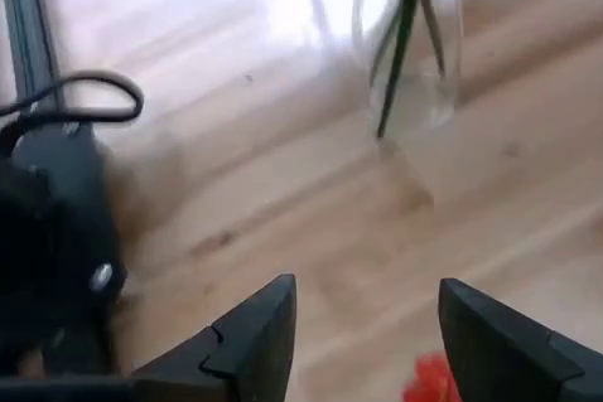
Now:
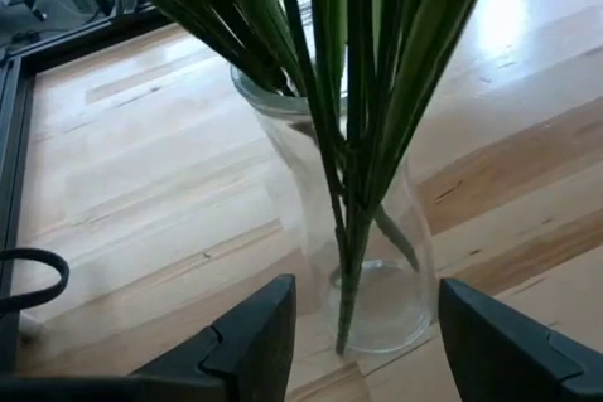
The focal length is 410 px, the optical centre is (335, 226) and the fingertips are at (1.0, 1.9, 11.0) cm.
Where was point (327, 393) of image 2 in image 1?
[371, 167]
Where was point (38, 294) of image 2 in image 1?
[108, 112]
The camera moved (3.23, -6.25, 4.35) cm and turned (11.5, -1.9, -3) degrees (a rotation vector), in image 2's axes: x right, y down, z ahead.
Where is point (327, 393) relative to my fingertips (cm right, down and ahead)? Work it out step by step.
Same point in image 1: (371, 167)
Lens distortion: small
With the camera's turn undone = (371, 167) rotated by (-11.5, 1.9, 3) degrees = (385, 252)
Parallax in y = 252 − 393 = -141 px
Pixels from centre = 252 − 226 = 26 px
Depth = (focal length × move down − pixels from centre × move ahead) / parallax = (410 × (-6.25) − 26 × 4.35) / (-141) = (-2562.5 − 113.1) / (-141) = -2675.6 / (-141) = 19.0 cm
Right of the camera = (x − centre x) × depth / focal length = (327 − 335) × 19.0 / 410 = -0.4 cm
Down from the camera = (y − centre y) × depth / focal length = (393 − 226) × 19.0 / 410 = 7.7 cm
Offset = (right, down, depth) − fingertips = (-0.4, 7.7, 19.0) − (1.0, 1.9, 11.0) = (-1.4, 5.8, 8.0) cm
Between the fingers? no
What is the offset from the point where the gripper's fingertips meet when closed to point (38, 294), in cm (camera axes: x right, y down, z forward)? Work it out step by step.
Same point in image 1: (108, 112)
Lens distortion: small
With the camera's turn undone = (108, 112) rotated by (-11.5, 1.9, 3) degrees = (137, 188)
Parallax in y = 188 − 294 = -106 px
Pixels from centre = 188 − 226 = -38 px
Depth = (focal length × move down − pixels from centre × move ahead) / parallax = (410 × (-6.25) − (-38) × 4.35) / (-106) = (-2562.5 − (-165.3)) / (-106) = -2397.2 / (-106) = 22.6 cm
Right of the camera ≈ -16.6 cm
Down from the camera ≈ 3.8 cm
Offset = (right, down, depth) − fingertips = (-16.6, 3.8, 22.6) − (1.0, 1.9, 11.0) = (-17.6, 1.9, 11.6) cm
Between the fingers? no
